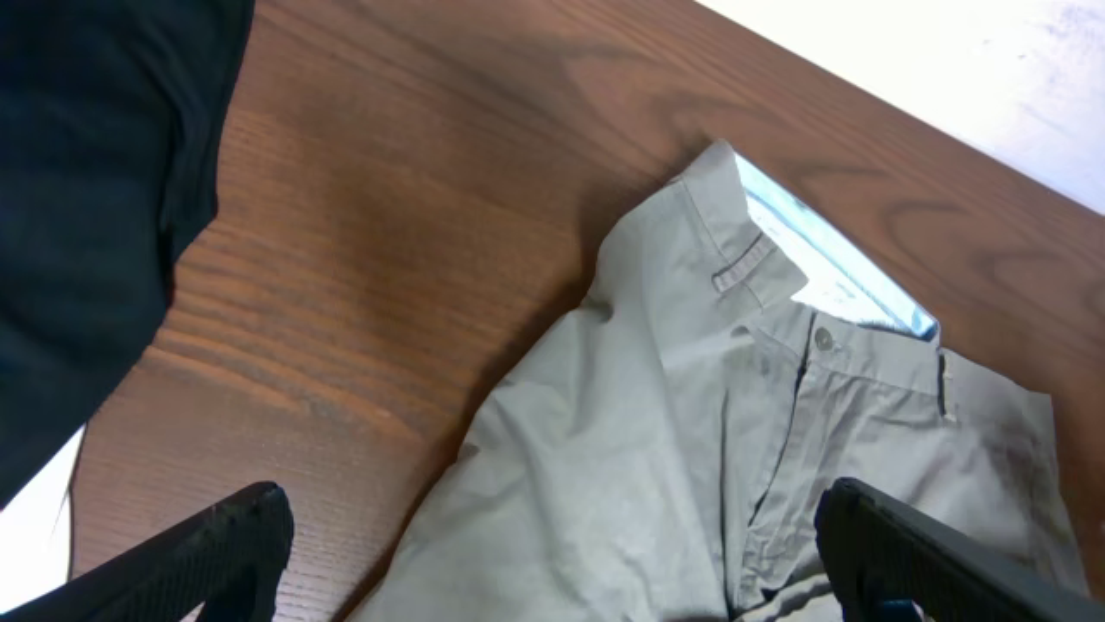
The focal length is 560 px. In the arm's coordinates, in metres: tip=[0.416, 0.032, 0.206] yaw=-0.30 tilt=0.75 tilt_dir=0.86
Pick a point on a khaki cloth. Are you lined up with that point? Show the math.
Khaki cloth: pixel (700, 398)
Where the gripper would land if lowered straight down: (413, 459)
Offset right in the picture ≈ 0.165 m
Offset up in the picture ≈ 0.035 m
Picture right, in the arm's axes = (cos(yaw), sin(yaw)) = (cos(-0.30), sin(-0.30)) = (0.955, -0.296)
Picture up, in the arm's axes = (-sin(yaw), cos(yaw)) = (0.296, 0.955)
Move = offset right × picture right + offset up × picture up = 0.165 × (0.955, -0.296) + 0.035 × (0.296, 0.955) = (0.168, -0.015) m
Goal = tip + move = (0.416, 0.032) + (0.168, -0.015) = (0.584, 0.017) m
Distance to move = √(0.168² + (-0.015)²) = 0.169 m
Lined up (within 0.02 m)? 0.169 ≥ 0.02, so no
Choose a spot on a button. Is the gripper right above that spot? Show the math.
Button: pixel (822, 337)
Where the gripper would land if lowered straight down: (413, 459)
Offset right in the picture ≈ 0.265 m
Offset up in the picture ≈ 0.079 m
Picture right, in the arm's axes = (cos(yaw), sin(yaw)) = (cos(-0.30), sin(-0.30)) = (0.955, -0.296)
Picture up, in the arm's axes = (-sin(yaw), cos(yaw)) = (0.296, 0.955)
Move = offset right × picture right + offset up × picture up = 0.265 × (0.955, -0.296) + 0.079 × (0.296, 0.955) = (0.276, -0.003) m
Goal = tip + move = (0.416, 0.032) + (0.276, -0.003) = (0.692, 0.029) m
Distance to move = √(0.276² + (-0.003)²) = 0.276 m
Lined up (within 0.02 m)? 0.276 ≥ 0.02, so no
